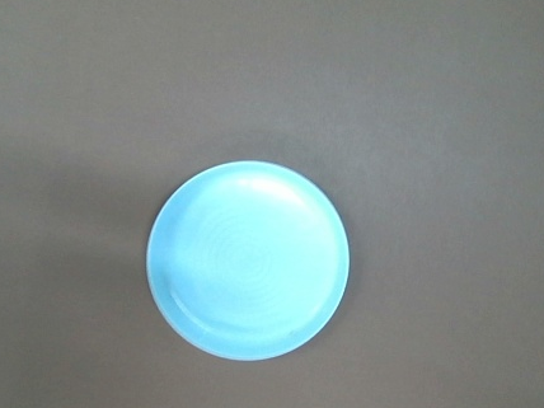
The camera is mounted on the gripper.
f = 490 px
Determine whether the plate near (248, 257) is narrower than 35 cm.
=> yep
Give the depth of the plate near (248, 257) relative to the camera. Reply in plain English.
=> The distance from the camera to the plate near (248, 257) is 46.5 cm.
